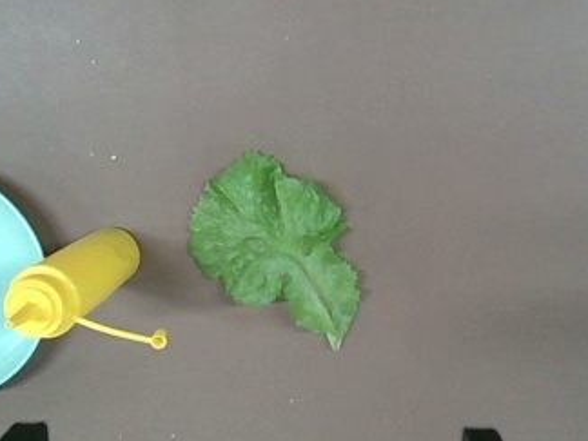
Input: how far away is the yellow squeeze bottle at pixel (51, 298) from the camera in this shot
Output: 42.8 centimeters.
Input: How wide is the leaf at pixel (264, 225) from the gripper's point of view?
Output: 14.2 centimeters.
